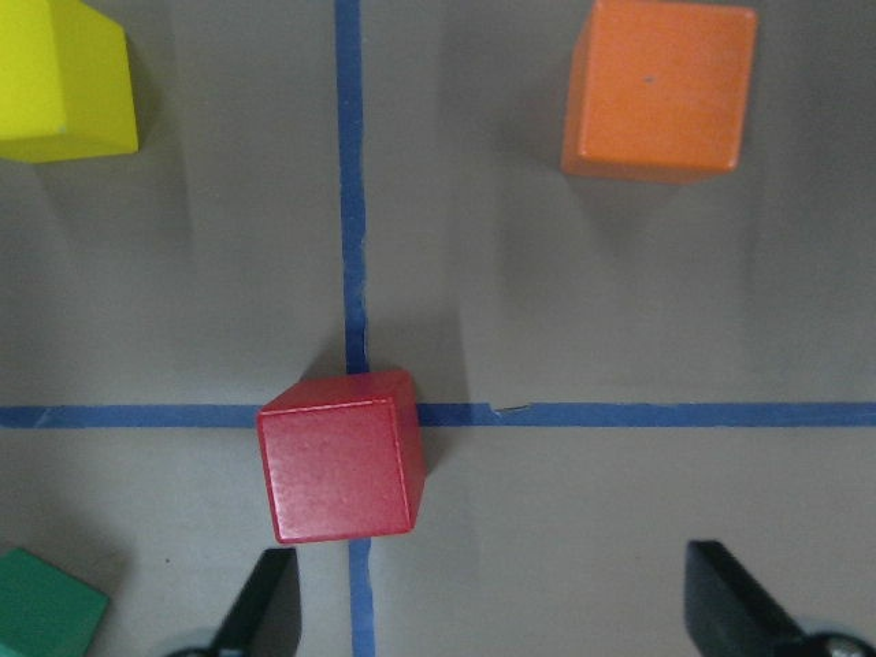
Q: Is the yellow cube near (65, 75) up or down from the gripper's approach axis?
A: up
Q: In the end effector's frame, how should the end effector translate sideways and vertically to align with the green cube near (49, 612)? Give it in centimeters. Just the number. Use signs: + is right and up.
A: -17.3, -6.7
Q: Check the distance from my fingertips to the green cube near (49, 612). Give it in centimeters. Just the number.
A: 20.8
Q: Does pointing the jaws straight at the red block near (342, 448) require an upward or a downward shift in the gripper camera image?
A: up
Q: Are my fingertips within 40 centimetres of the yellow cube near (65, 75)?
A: yep
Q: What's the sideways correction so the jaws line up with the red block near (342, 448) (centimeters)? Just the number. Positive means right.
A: -4.6
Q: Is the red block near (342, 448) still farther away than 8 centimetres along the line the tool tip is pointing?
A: nope
